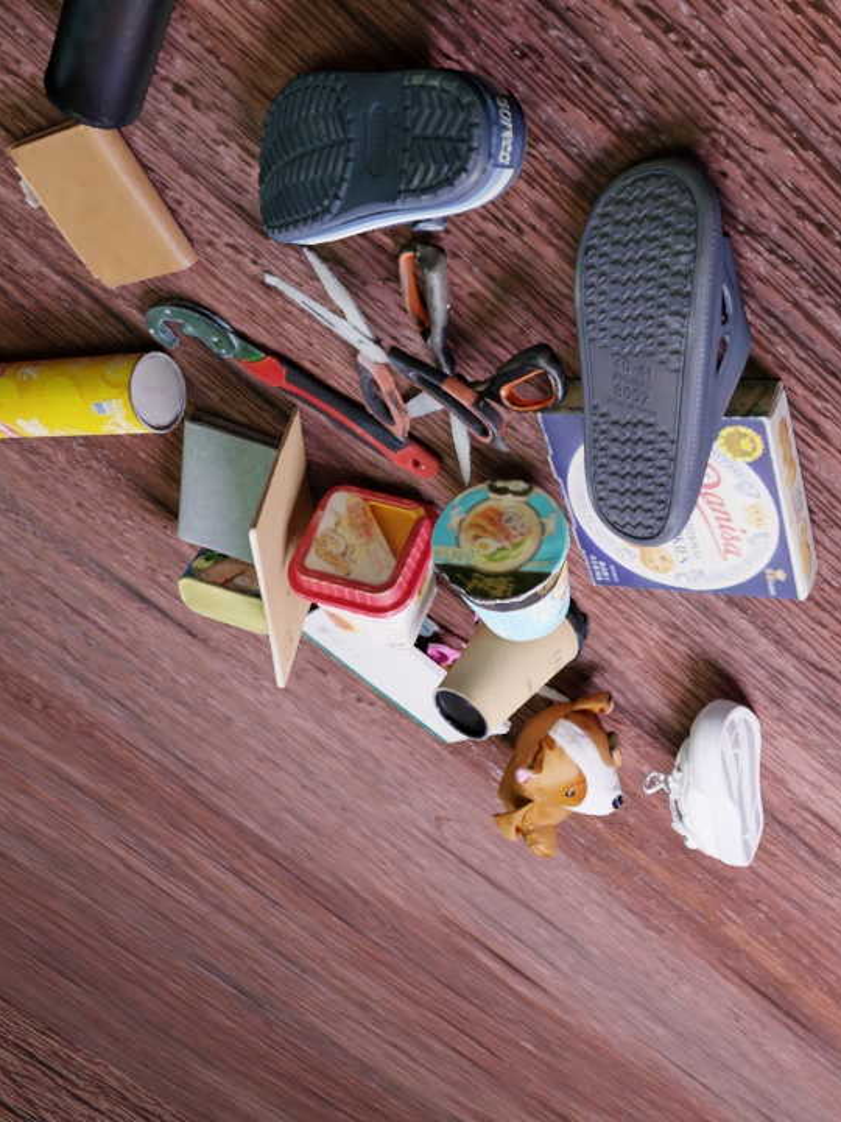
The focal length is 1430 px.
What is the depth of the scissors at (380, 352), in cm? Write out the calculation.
Edges: (303, 252), (502, 423)
Real size across the line of sight ≈ 19.5 cm
Apparent size = √((502 - 303)² + (423 - 252)²) = 262 px
Depth = focal length · real size / apparent size = 1430 · 19.5 / 262 = 106.4 cm
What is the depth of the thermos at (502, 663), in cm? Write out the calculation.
Edges: (444, 719), (572, 600)
Real size across the line of sight ≈ 15.4 cm
Apparent size = √((572 - 444)² + (719 - 600)²) = 175 px
Depth = focal length · real size / apparent size = 1430 · 15.4 / 175 = 125.8 cm
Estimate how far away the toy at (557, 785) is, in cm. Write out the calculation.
Edges: (553, 703), (552, 855)
Real size across the line of sight ≈ 14.4 cm
Apparent size = √((553 - 552)² + (855 - 703)²) = 152 px
Depth = focal length · real size / apparent size = 1430 · 14.4 / 152 = 135.5 cm
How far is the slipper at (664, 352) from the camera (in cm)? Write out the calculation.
Edges: (647, 160), (666, 544)
Real size across the line of sight ≈ 26.1 cm
Apparent size = √((666 - 647)² + (544 - 160)²) = 384 px
Depth = focal length · real size / apparent size = 1430 · 26.1 / 384 = 97.2 cm
